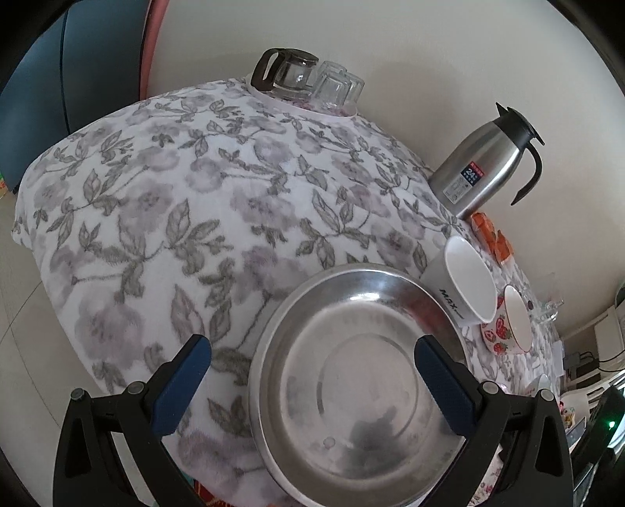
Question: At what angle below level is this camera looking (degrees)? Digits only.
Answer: 51

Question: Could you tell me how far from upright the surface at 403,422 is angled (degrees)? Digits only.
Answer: 90

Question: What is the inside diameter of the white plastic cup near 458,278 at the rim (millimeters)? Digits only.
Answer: 107

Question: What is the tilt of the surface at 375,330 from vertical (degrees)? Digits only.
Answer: 90

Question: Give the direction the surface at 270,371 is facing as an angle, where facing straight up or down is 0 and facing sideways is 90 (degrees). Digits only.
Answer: 60

